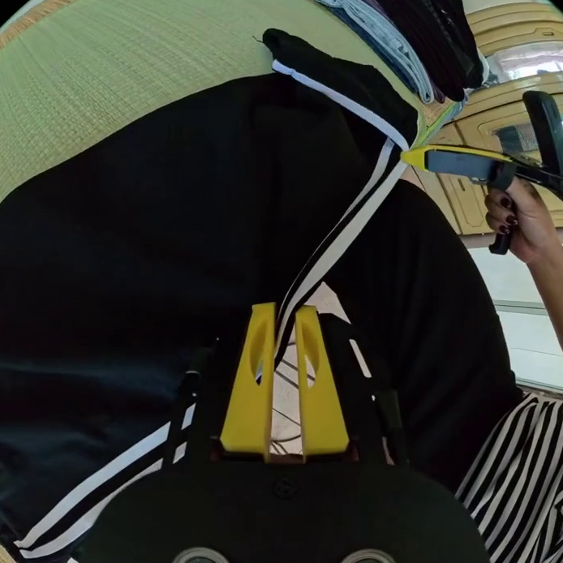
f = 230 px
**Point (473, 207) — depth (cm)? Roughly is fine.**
147 centimetres, roughly.

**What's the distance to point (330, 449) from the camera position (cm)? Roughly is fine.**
The camera is 6 centimetres from point (330, 449).

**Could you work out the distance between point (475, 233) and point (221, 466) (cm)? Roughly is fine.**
Best guess: 241 centimetres.

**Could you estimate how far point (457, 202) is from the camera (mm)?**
Approximately 1556 millimetres.

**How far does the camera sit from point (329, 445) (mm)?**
Somewhere near 56 millimetres.

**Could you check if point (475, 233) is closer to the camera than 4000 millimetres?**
yes

